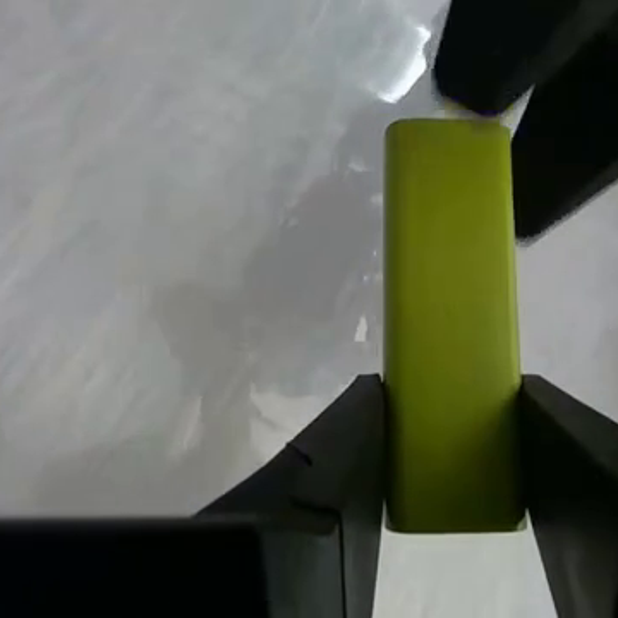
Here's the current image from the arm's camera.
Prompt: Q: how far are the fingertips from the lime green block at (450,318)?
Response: about 2.0 centimeters

